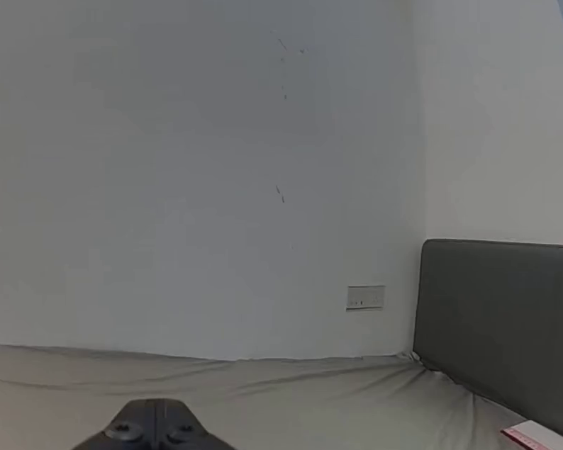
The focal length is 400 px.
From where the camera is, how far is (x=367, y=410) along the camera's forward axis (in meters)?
1.13

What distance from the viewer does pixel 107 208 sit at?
53.24 inches

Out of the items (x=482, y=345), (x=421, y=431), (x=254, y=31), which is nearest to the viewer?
(x=421, y=431)

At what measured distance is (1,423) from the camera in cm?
73.0

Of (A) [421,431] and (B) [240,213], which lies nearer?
(A) [421,431]

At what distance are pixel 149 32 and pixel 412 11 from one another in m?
1.20

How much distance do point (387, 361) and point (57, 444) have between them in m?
1.27

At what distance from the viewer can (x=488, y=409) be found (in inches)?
44.09

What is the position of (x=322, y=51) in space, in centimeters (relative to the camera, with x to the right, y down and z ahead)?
(19.7, -69.9, 157.4)

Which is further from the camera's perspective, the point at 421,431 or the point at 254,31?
the point at 254,31

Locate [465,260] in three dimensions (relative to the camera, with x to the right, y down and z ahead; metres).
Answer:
(0.683, 0.123, 1.416)

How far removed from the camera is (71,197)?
1314 millimetres

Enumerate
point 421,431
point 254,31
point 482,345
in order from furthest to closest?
point 254,31 → point 482,345 → point 421,431

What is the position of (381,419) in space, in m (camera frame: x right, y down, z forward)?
(0.311, 0.538, 1.063)

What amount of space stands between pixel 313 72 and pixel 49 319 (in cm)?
141.0

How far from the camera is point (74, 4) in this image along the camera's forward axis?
1.30m

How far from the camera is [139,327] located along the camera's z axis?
1.39 metres

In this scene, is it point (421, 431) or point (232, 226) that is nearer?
point (421, 431)

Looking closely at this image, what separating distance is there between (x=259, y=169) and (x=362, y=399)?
87.9cm

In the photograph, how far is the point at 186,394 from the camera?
3.676 ft

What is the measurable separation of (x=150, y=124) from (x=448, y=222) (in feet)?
4.01

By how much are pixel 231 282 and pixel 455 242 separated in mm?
870

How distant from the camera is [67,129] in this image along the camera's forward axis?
1307mm
